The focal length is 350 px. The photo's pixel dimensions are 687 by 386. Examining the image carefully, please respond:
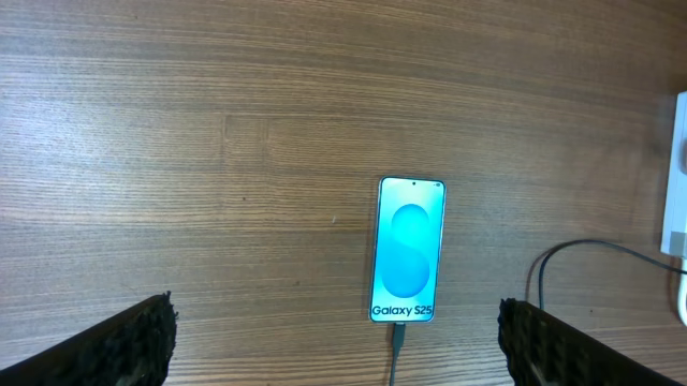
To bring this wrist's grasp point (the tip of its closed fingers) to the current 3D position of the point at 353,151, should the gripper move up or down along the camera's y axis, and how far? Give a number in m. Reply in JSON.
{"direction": "up", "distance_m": 0.075}

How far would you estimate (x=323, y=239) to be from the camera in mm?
336

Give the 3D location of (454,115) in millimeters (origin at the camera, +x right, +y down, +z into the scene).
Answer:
(115, -82, 362)

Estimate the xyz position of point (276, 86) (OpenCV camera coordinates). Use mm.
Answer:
(-62, -99, 319)

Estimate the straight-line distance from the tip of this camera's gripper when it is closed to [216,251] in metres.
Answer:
0.247

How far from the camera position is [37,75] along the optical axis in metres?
0.276

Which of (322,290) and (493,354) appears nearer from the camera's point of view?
(322,290)

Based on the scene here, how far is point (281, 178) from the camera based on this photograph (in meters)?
0.324

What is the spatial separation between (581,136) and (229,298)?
42.3 centimetres

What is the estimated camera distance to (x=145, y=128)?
29.6 cm

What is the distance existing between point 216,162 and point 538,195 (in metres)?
0.345

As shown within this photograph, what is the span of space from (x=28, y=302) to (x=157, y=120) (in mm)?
182

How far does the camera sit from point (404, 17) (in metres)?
0.344

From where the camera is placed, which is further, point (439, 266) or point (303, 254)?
point (439, 266)

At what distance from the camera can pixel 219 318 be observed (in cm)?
31.8

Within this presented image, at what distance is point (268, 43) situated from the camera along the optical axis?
0.316 m

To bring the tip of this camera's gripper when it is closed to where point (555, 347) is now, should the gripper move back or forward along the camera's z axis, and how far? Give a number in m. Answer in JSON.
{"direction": "back", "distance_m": 0.019}

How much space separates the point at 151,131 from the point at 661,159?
1.899 feet

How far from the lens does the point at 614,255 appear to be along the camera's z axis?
1.385ft

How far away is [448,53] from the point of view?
0.356 metres

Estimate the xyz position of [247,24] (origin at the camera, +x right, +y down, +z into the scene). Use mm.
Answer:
(-87, -153, 310)

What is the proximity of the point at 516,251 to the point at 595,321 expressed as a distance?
14.9cm

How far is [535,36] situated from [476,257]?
252 millimetres

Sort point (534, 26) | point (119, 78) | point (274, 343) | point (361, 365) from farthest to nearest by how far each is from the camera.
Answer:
point (534, 26) → point (361, 365) → point (274, 343) → point (119, 78)

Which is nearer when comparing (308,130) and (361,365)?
(308,130)

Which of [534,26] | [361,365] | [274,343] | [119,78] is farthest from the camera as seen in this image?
[534,26]

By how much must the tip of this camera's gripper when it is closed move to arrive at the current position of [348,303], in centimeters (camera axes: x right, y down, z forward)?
(0.5, 7.5, 25.0)
